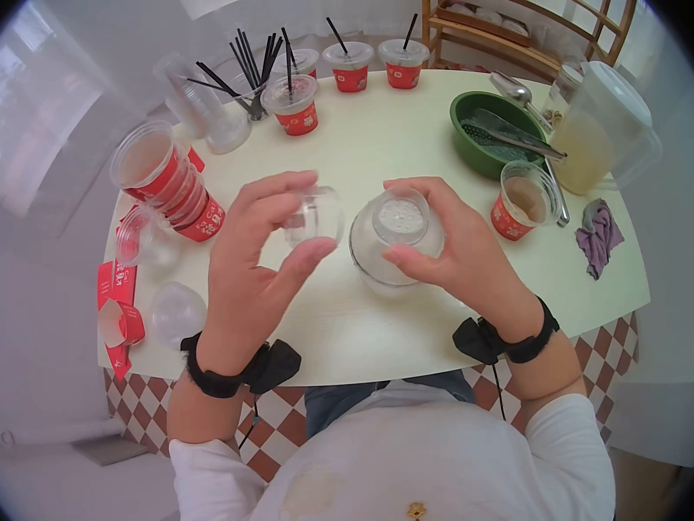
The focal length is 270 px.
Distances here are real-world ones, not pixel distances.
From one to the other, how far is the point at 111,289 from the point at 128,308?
133 millimetres

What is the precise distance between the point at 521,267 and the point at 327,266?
0.284m

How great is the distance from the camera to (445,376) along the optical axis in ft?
1.501

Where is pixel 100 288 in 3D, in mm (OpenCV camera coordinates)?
(-564, 58, 413)

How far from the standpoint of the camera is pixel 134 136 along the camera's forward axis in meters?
0.231

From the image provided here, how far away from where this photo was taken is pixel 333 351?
0.332 m

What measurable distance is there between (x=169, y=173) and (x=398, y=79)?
1.455 ft

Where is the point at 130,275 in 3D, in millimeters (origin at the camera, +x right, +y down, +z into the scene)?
(-436, 26, 408)

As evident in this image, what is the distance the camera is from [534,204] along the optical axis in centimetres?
32.2

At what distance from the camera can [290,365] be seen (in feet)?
0.725

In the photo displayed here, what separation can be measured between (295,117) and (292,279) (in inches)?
14.20

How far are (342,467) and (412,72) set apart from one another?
0.628 metres

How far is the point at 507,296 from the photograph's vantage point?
176mm

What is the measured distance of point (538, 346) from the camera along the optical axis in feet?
0.641

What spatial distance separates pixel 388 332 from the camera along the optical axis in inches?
13.27

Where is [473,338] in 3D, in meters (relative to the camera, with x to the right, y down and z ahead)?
(0.129, 0.078, 0.240)

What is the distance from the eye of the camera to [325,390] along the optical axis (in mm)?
466

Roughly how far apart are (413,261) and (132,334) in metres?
0.460
